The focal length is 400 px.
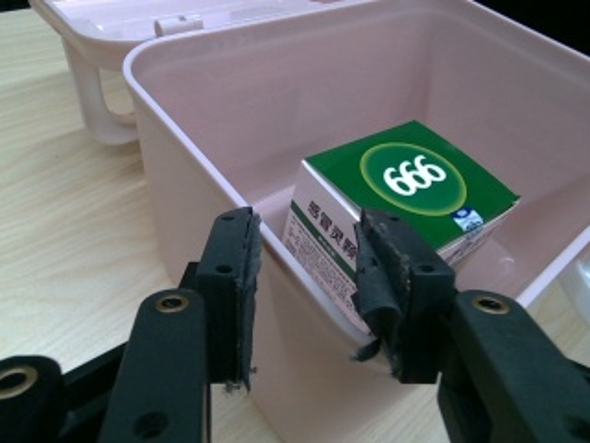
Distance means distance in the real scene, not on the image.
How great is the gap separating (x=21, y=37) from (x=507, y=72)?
1.397 feet

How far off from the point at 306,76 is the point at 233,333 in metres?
0.188

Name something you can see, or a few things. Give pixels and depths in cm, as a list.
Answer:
- green carton [404,189]: 19.8 cm

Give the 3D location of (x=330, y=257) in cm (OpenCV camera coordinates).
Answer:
(1.8, 1.9, 21.2)

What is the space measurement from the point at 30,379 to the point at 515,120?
10.82 inches

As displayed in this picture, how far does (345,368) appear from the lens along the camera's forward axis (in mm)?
91

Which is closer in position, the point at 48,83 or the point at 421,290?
the point at 421,290

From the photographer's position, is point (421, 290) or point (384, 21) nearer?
point (421, 290)

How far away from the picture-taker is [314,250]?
0.731ft

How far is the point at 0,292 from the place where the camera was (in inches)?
8.27

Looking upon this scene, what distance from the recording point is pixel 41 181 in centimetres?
26.4

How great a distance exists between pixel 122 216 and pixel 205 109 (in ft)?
0.343

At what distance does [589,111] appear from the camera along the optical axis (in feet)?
0.732

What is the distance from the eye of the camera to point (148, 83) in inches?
6.56

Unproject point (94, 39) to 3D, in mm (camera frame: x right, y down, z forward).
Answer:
(-101, -91, 195)

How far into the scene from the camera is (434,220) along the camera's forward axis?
0.188 m

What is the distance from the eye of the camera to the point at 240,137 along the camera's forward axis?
8.97 inches

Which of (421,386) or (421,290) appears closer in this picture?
(421,290)
